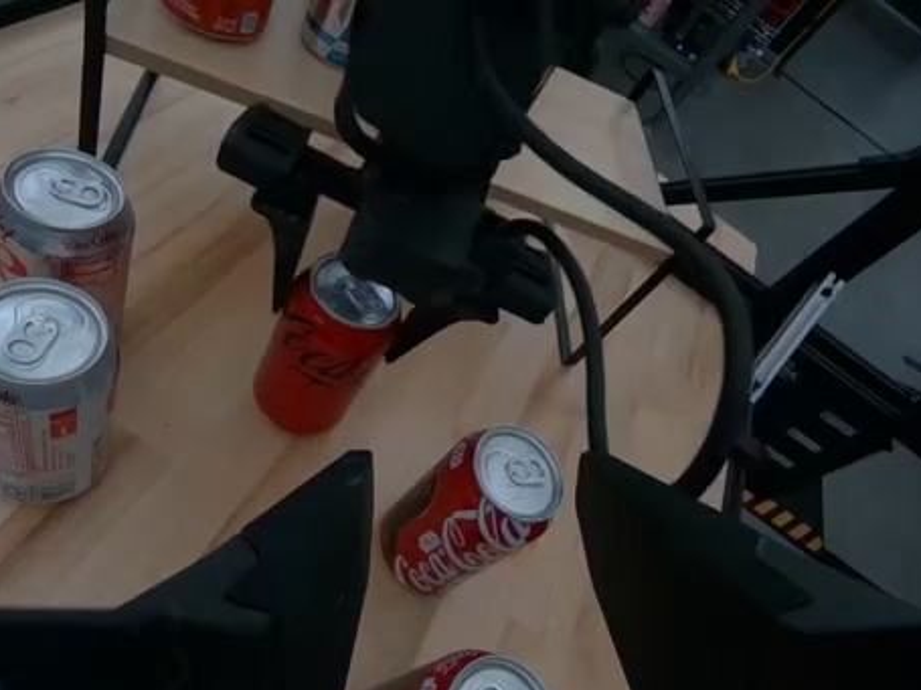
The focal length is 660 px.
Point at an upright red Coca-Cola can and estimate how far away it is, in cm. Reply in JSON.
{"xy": [324, 351], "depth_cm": 36.1}
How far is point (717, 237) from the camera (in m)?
0.814
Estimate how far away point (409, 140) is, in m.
0.227
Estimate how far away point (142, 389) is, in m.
0.410
